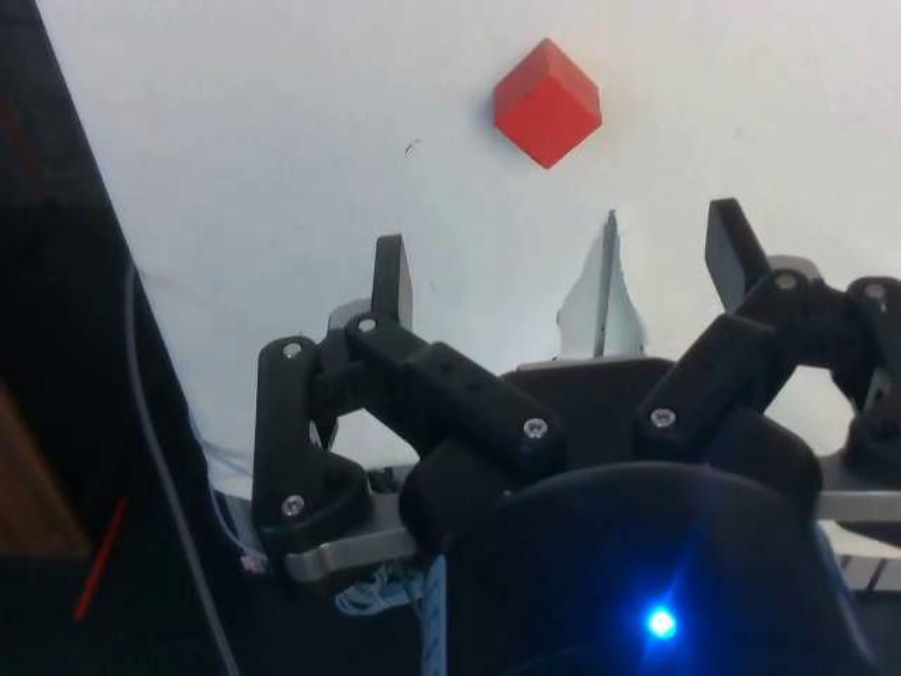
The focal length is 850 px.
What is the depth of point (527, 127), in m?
0.539
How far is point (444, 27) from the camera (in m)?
0.552
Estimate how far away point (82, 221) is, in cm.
159.5
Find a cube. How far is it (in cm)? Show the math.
Position in the image: (546, 100)
Endpoints: (511, 71), (581, 141)
Apparent size = √((581 - 511)² + (141 - 71)²) = 99 px
True size ≈ 6.6 cm
Distance = focal length · true size / apparent size = 850 · 6.6 / 99 = 56.7 cm
